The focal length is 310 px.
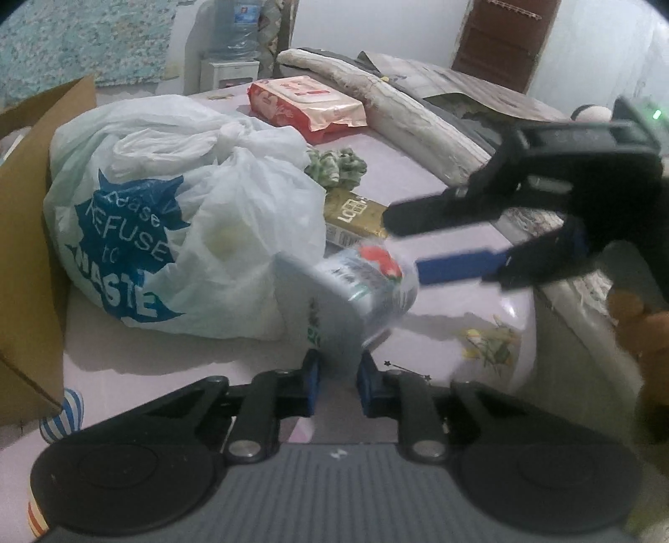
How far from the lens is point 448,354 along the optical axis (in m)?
0.198

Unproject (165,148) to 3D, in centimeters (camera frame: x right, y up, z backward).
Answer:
(-9.3, 7.1, -13.5)

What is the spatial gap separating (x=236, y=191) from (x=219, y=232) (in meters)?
0.022

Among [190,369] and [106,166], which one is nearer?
[106,166]

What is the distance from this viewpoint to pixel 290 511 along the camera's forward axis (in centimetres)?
4.3

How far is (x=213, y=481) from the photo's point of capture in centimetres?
4.8

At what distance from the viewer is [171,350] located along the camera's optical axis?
16.4cm

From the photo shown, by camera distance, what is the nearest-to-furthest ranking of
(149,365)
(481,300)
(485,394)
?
(485,394) → (149,365) → (481,300)

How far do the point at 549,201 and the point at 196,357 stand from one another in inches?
7.93

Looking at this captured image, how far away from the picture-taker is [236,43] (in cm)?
118.5

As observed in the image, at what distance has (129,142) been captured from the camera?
12.8 centimetres

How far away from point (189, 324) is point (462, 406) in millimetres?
137

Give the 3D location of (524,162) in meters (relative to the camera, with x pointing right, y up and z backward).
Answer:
(0.064, 0.043, -0.092)

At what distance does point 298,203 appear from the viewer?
171 millimetres

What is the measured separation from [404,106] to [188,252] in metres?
0.362

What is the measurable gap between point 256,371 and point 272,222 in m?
0.082

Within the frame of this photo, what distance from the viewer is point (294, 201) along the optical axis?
6.64 inches

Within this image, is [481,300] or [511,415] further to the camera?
[481,300]

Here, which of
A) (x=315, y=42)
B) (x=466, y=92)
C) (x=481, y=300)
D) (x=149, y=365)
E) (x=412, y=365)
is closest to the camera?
(x=149, y=365)

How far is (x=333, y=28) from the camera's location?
1489 millimetres

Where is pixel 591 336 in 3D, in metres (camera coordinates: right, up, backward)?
(0.241, -0.051, -0.234)

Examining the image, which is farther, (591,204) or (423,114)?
(423,114)
